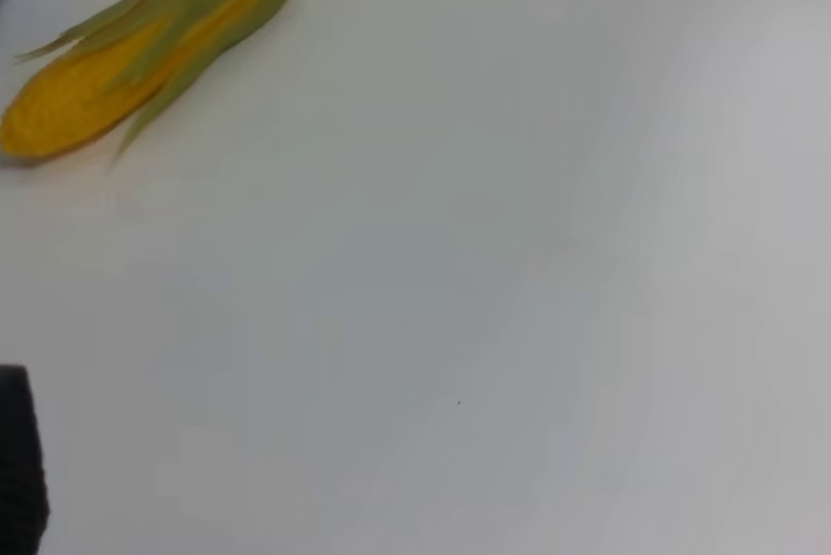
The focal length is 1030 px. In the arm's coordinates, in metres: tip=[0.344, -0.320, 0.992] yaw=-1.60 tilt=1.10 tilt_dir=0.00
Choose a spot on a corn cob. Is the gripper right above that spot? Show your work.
Corn cob: pixel (146, 48)
Where the gripper would land: below the picture
Gap right in the picture ≈ -0.152 m
Gap up in the picture ≈ 0.296 m
Picture right, in the arm's axes = (cos(yaw), sin(yaw)) = (cos(-1.60), sin(-1.60)) = (-0.029, -1.000)
Picture up, in the arm's axes = (-sin(yaw), cos(yaw)) = (1.000, -0.029)
Move = gap right × picture right + gap up × picture up = -0.152 × (-0.029, -1.000) + 0.296 × (1.000, -0.029) = (0.300, 0.143) m
Goal = tip + move = (0.344, -0.320) + (0.300, 0.143) = (0.644, -0.177) m
Length of the move = √(0.300² + 0.143²) = 0.332 m
Lined up (within 0.02 m)? 0.332 ≥ 0.02, so no
